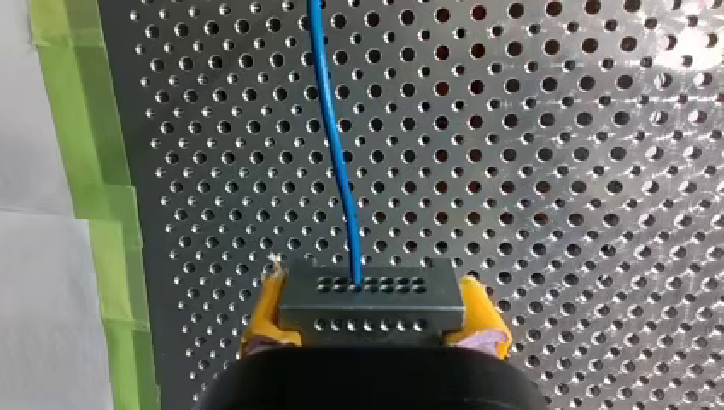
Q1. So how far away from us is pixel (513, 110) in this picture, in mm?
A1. 301 millimetres

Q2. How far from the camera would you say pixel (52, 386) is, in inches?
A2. 17.4 inches

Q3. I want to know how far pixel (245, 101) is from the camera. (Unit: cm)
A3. 32.8 centimetres

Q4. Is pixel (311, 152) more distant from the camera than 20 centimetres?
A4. yes

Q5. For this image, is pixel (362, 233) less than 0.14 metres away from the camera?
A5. no

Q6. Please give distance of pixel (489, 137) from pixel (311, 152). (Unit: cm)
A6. 11.1 centimetres

